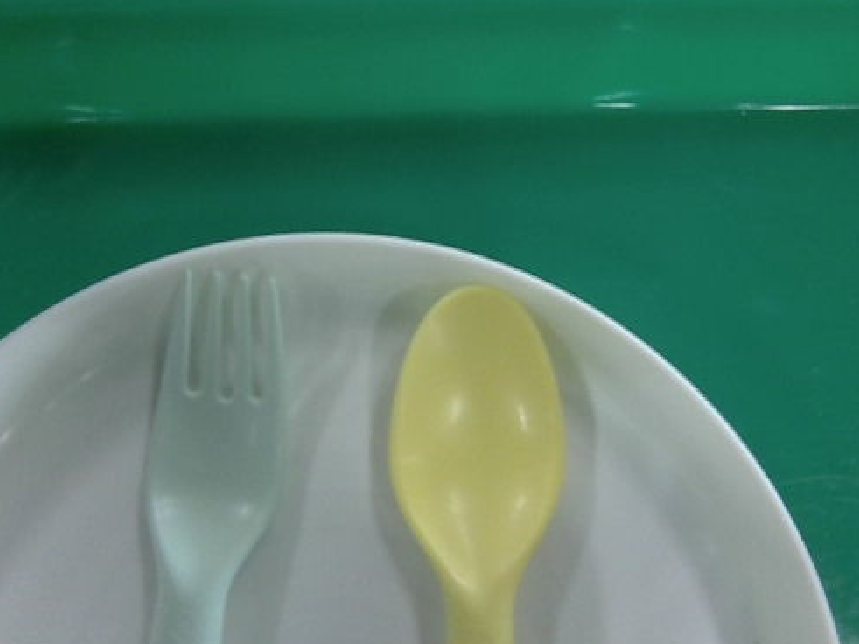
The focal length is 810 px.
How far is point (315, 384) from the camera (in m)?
0.16
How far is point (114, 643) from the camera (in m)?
0.16
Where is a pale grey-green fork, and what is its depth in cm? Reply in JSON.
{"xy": [214, 466], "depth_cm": 15.8}
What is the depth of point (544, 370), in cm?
15.6
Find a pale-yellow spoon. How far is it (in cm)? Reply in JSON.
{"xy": [478, 448], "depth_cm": 15.5}
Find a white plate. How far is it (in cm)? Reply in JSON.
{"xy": [39, 571], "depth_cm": 15.8}
